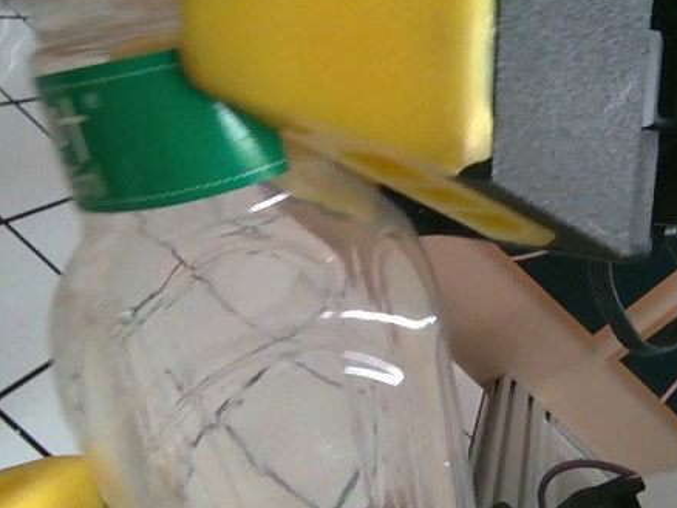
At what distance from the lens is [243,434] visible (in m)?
0.093

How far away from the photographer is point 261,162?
84 mm

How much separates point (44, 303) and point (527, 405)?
541 millimetres

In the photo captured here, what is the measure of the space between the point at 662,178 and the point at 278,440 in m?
0.087

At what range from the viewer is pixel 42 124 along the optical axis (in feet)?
1.720

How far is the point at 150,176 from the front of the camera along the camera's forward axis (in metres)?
0.081

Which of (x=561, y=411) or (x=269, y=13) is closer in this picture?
(x=269, y=13)

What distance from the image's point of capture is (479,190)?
77 millimetres

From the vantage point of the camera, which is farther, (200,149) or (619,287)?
(619,287)

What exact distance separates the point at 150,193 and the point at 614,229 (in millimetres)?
66

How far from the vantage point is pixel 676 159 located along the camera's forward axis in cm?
11.3

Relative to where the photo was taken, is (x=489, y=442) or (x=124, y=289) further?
(x=489, y=442)

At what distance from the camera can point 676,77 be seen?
0.332 ft

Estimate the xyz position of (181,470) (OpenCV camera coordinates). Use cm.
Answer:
(-2.3, 3.2, 9.2)

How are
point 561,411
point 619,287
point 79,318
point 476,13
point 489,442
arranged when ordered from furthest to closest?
point 561,411
point 619,287
point 489,442
point 79,318
point 476,13

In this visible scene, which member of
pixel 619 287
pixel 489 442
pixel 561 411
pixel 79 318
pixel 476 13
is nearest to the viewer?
pixel 476 13

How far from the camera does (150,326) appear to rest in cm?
8.9

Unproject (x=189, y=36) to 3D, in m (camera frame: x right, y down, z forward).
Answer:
(-0.018, -0.027, 0.077)

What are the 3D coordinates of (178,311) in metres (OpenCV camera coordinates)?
(-0.023, 0.008, 0.090)

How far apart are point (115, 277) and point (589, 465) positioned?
25.41 inches

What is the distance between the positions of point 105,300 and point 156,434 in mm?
21

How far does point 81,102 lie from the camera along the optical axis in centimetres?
8.2

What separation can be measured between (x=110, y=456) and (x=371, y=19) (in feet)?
0.233
